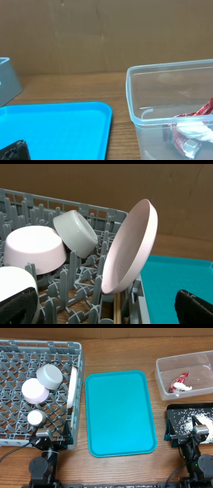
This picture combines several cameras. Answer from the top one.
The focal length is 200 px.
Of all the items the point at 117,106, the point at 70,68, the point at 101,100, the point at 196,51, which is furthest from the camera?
the point at 70,68

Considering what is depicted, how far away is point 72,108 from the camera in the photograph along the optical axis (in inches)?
18.92

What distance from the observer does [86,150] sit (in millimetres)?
356

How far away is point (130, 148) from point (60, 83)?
362 millimetres

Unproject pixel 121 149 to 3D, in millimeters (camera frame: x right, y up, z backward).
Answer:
(28, -123, -350)

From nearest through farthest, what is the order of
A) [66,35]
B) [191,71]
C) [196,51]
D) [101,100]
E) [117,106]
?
[191,71]
[117,106]
[101,100]
[196,51]
[66,35]

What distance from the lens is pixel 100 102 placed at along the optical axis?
0.464 metres

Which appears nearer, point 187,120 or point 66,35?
point 187,120

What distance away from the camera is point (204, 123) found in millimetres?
244

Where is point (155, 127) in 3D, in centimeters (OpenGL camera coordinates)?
(6.4, -6.1, -25.2)

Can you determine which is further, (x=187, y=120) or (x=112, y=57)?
(x=112, y=57)

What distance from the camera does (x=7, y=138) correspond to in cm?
41.8

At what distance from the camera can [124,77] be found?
2.010 ft

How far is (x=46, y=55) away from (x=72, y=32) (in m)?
0.134

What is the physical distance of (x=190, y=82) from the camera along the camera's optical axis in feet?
1.354

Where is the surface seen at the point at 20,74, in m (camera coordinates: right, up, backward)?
(-0.310, 0.021, -0.746)

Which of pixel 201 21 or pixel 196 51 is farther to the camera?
pixel 196 51

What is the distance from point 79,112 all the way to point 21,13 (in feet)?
1.255

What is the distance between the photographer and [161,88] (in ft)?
1.379

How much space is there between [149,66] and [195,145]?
180mm

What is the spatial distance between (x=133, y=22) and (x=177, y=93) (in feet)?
0.841

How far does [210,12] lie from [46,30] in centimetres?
48.9

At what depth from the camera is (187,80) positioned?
41.2 centimetres
